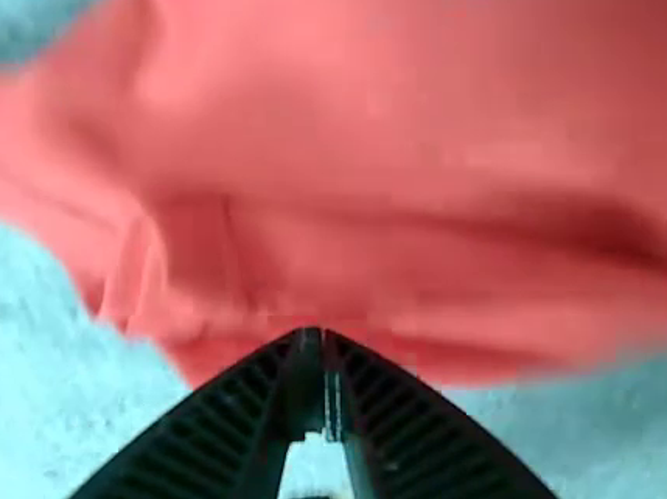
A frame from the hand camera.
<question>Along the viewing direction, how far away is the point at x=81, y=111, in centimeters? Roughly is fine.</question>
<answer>14 cm.</answer>
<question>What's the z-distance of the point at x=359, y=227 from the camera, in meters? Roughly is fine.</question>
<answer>Estimated at 0.17 m.</answer>
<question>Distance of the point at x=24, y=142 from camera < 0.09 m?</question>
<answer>No</answer>
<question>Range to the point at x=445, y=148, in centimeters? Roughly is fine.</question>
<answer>About 15 cm.</answer>
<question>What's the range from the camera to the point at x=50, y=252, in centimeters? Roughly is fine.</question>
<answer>Depth: 18 cm.</answer>
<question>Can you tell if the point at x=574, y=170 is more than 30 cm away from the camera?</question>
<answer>No</answer>
